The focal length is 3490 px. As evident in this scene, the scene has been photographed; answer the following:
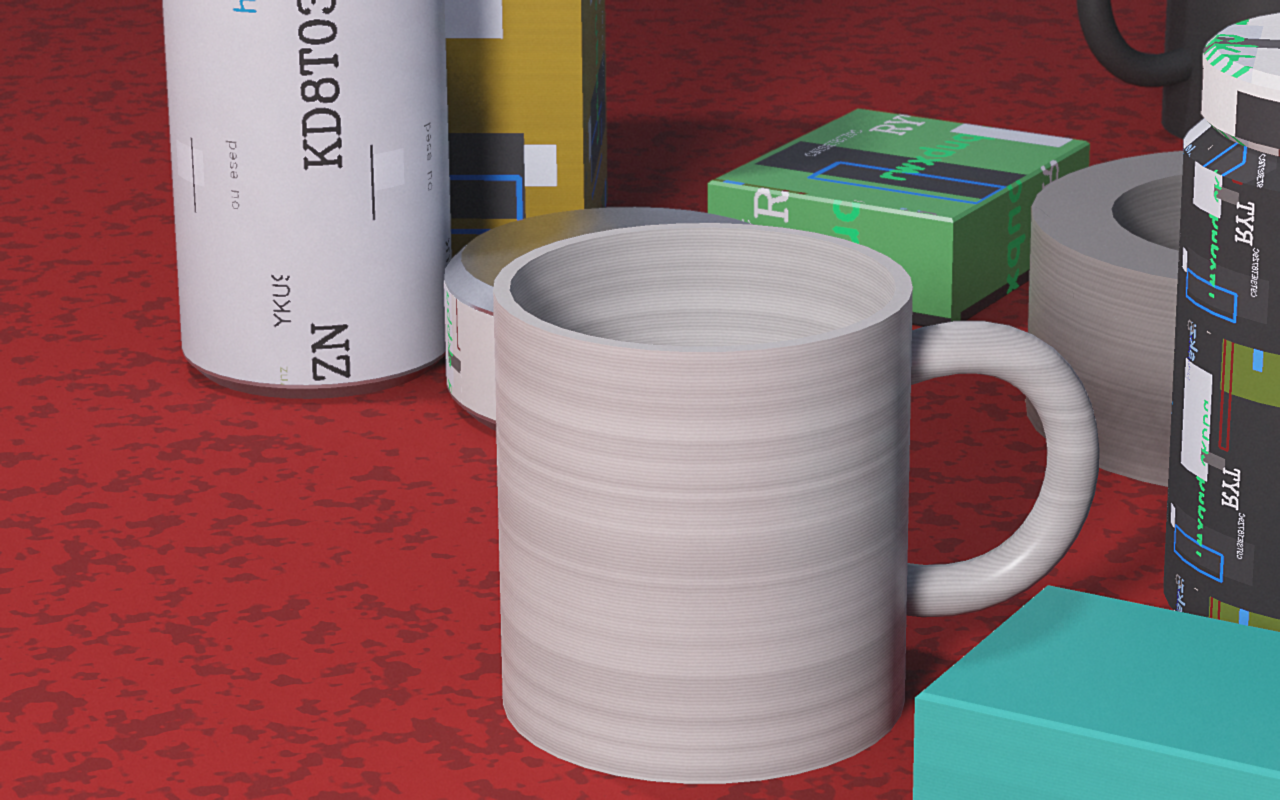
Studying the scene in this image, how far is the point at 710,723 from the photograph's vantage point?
0.63 meters

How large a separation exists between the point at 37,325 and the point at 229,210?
0.09 m

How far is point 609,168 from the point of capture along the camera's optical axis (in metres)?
1.01

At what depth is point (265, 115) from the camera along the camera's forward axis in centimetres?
80.1

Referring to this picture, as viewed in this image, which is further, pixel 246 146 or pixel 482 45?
pixel 482 45

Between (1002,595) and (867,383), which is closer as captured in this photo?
(867,383)

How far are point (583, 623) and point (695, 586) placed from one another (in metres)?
0.02

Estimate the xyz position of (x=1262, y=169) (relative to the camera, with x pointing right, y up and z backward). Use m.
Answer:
(0.115, 0.042, -0.644)

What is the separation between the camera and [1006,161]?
0.91 m

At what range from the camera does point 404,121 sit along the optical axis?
81.2cm

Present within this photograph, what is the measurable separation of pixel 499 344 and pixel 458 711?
0.247ft

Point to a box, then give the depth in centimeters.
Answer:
(911,199), 87.7 centimeters

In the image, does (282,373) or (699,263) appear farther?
(282,373)

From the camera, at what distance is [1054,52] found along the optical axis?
44.76 inches

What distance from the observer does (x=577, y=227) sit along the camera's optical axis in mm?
838

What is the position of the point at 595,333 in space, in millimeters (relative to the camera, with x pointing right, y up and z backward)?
(-9, 13, -674)

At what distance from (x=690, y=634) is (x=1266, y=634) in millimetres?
101

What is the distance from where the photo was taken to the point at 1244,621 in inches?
26.36
